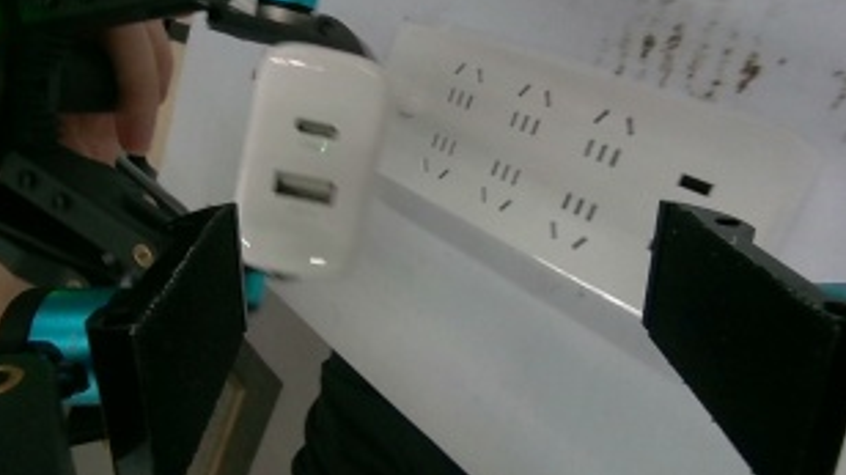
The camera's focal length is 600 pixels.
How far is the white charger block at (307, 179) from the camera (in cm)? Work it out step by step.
True span ~ 5.7 cm
Edge pixels: (291, 276), (329, 51)
Span in the image = sqrt((329 - 291)**2 + (276 - 51)**2) = 228 px
Distance = focal length * true span / span in the image = 600 * 5.7 / 228 = 15.0 cm
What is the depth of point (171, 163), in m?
0.591
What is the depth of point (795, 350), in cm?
7.1
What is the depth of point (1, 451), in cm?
5.3
